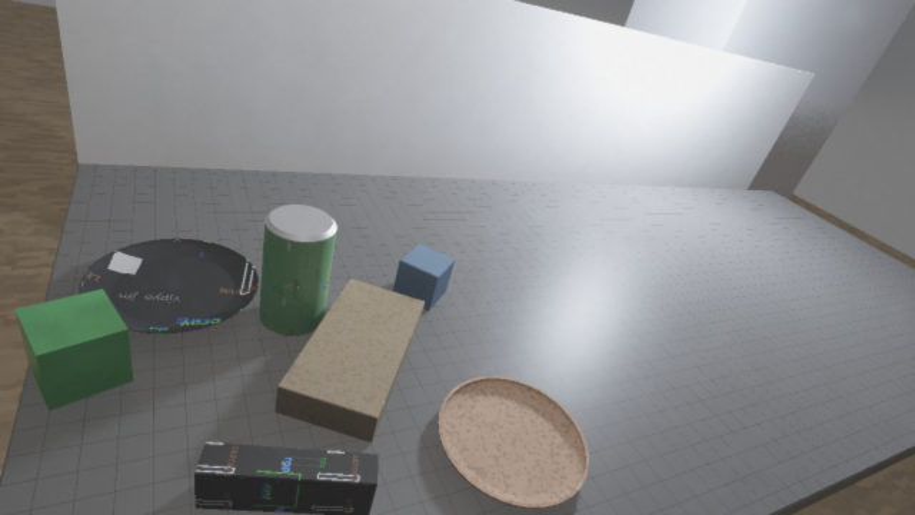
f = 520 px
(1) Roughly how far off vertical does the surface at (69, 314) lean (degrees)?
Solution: 90
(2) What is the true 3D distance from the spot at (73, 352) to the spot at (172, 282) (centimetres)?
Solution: 16.7
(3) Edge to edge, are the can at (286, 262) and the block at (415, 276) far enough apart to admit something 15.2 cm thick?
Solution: no
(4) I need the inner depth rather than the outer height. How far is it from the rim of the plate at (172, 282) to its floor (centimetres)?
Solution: 1.0
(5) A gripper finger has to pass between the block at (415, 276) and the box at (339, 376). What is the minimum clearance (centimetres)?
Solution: 2.8
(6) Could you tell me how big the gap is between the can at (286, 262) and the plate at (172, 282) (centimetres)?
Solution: 0.9
